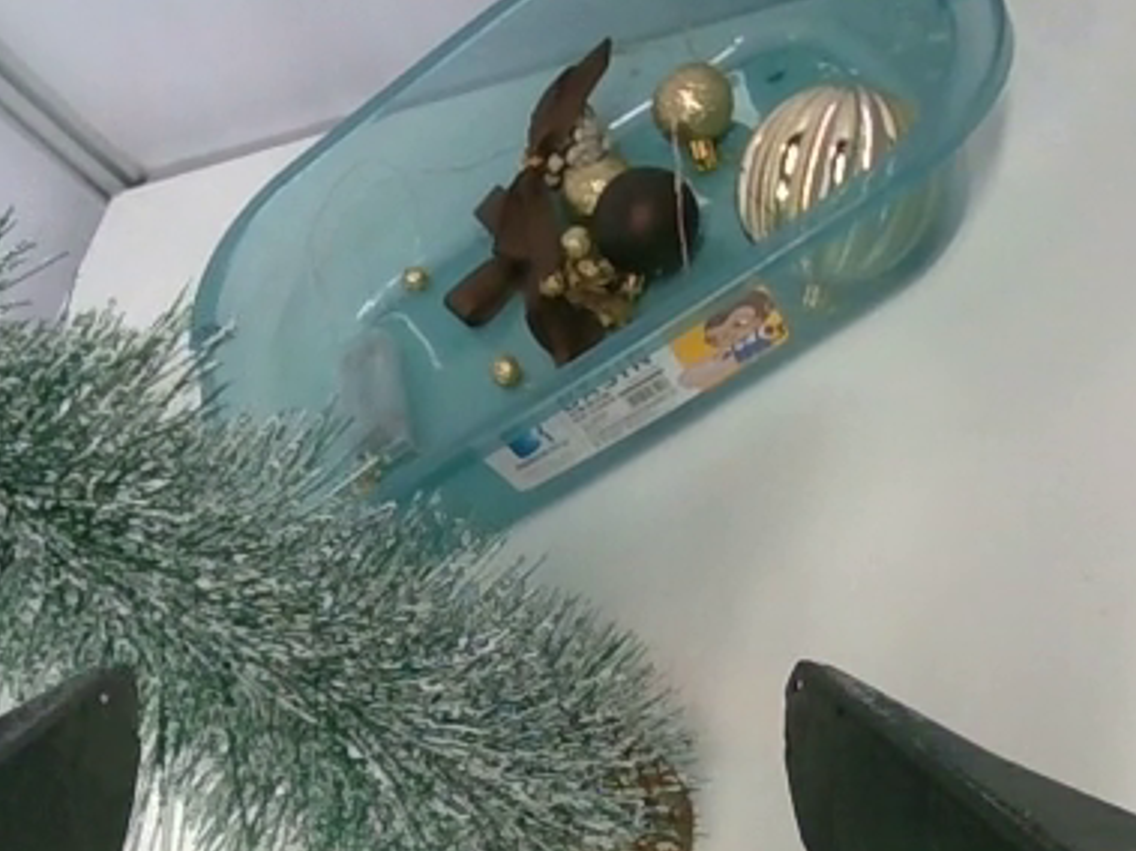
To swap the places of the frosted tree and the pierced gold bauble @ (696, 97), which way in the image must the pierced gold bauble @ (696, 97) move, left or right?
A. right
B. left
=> B
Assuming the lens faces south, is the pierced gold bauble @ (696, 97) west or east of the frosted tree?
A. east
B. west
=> B
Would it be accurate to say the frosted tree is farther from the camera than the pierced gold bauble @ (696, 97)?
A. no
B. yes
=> A
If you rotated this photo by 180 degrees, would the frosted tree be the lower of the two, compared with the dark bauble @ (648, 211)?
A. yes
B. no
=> B
